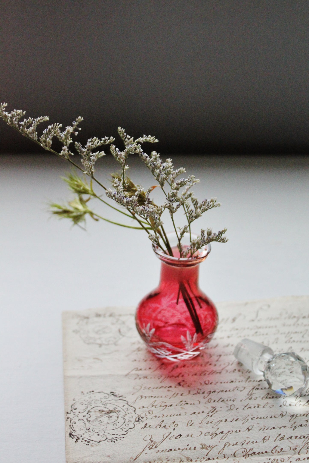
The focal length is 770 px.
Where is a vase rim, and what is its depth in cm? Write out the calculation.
Location: (182, 260)
Opposite edges: (154, 253), (207, 255)
Apparent size = sqrt((207 - 154)^2 + (255 - 253)^2) = 53 px
True size ≈ 3.5 cm
Distance = focal length * true size / apparent size = 770 * 3.5 / 53 = 50.8 cm
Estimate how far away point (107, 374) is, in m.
0.530
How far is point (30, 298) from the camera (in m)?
0.624
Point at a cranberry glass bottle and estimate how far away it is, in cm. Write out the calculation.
Location: (177, 308)
Opposite edges: (173, 360), (175, 235)
Apparent size = sqrt((175 - 173)^2 + (360 - 235)^2) = 125 px
True size ≈ 8.5 cm
Distance = focal length * true size / apparent size = 770 * 8.5 / 125 = 52.4 cm
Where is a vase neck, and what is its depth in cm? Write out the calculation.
Location: (179, 274)
Opposite edges: (160, 273), (198, 275)
Apparent size = sqrt((198 - 160)^2 + (275 - 273)^2) = 38 px
True size ≈ 2.5 cm
Distance = focal length * true size / apparent size = 770 * 2.5 / 38 = 50.7 cm
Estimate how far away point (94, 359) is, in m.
0.544
